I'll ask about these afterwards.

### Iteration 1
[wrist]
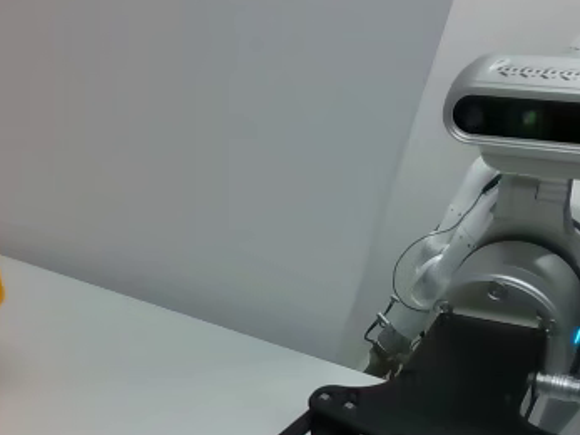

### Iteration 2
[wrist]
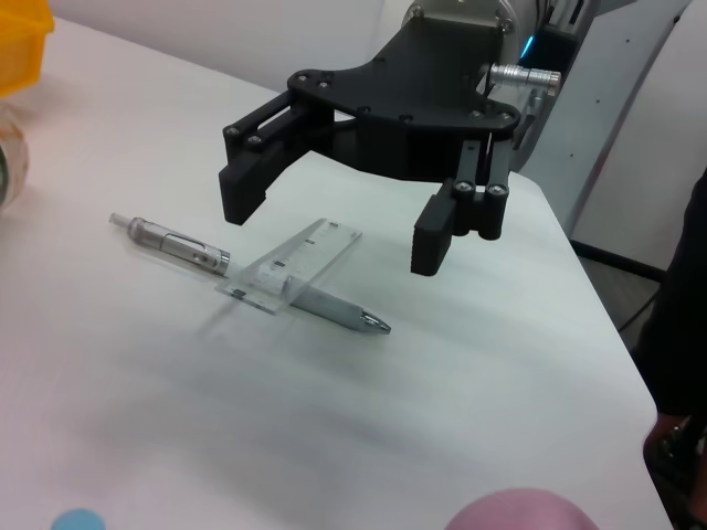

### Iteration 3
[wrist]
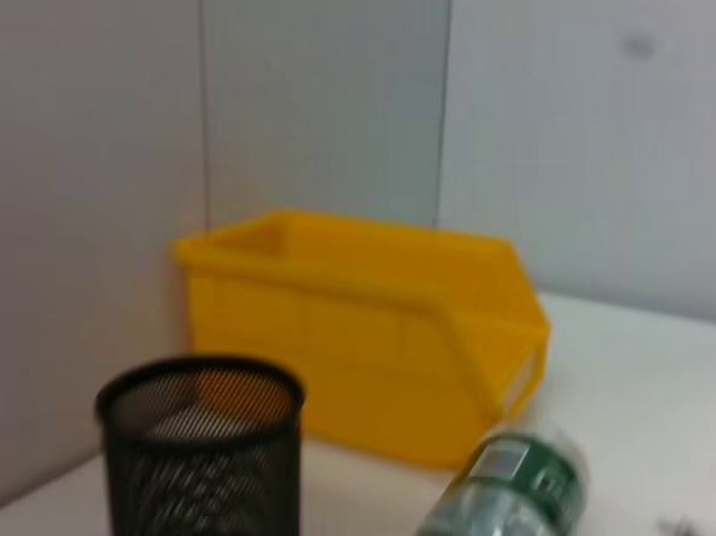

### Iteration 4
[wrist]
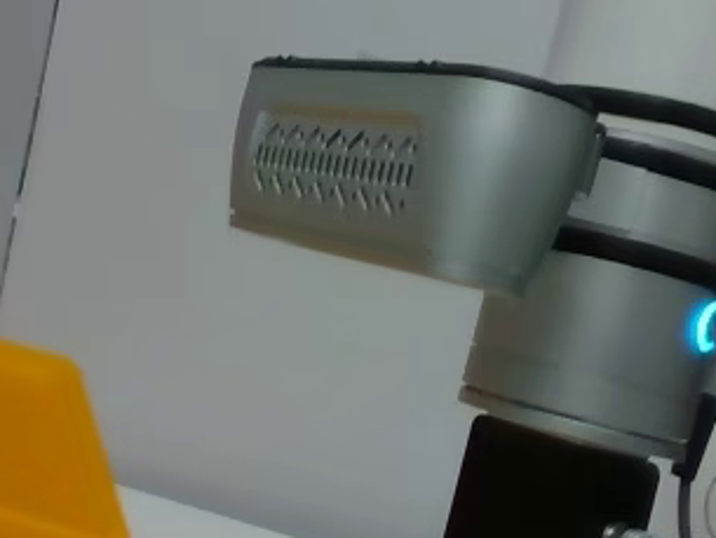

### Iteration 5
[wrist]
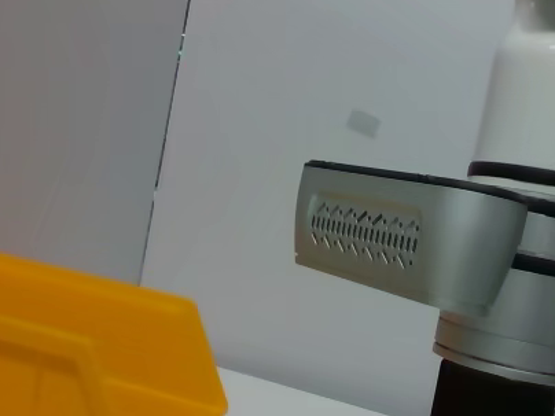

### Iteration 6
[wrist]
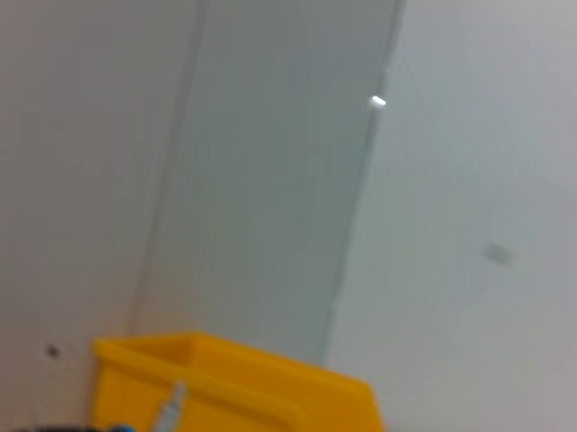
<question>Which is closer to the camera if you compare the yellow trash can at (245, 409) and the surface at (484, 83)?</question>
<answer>yellow trash can at (245, 409)</answer>
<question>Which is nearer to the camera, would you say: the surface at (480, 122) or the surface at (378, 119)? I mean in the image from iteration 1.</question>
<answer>surface at (480, 122)</answer>
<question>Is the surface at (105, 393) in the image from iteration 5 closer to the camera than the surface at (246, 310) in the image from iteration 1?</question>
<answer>yes</answer>
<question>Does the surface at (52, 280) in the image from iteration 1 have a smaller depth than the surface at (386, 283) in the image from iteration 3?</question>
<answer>no</answer>
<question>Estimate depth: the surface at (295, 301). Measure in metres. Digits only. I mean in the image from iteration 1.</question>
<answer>0.848</answer>
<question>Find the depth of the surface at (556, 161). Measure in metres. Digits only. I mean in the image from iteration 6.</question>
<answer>0.778</answer>
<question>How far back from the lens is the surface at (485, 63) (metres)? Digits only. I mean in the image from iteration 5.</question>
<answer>0.781</answer>
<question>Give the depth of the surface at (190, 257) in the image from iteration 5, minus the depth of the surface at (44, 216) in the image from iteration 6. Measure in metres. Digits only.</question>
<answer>0.429</answer>
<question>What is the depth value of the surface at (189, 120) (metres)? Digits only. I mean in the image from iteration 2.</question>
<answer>0.540</answer>
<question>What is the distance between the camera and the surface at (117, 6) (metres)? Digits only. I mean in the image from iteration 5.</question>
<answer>0.715</answer>
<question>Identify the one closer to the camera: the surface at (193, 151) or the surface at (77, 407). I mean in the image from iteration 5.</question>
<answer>surface at (77, 407)</answer>
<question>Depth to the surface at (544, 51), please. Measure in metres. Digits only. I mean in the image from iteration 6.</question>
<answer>0.796</answer>
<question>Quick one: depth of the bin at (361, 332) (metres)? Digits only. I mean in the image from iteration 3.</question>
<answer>0.439</answer>
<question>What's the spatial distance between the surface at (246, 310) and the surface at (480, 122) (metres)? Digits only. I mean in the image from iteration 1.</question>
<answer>0.488</answer>
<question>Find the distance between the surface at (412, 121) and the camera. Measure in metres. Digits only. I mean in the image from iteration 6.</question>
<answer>0.856</answer>
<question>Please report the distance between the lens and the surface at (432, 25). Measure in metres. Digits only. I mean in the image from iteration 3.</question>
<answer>0.779</answer>
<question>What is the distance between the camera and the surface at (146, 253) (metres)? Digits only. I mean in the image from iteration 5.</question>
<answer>0.867</answer>
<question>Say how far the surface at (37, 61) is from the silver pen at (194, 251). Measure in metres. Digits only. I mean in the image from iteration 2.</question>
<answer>0.180</answer>
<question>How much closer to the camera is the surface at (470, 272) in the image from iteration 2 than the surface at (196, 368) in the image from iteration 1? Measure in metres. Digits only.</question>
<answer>0.252</answer>
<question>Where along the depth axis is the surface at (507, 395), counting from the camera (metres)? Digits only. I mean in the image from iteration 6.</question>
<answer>0.772</answer>
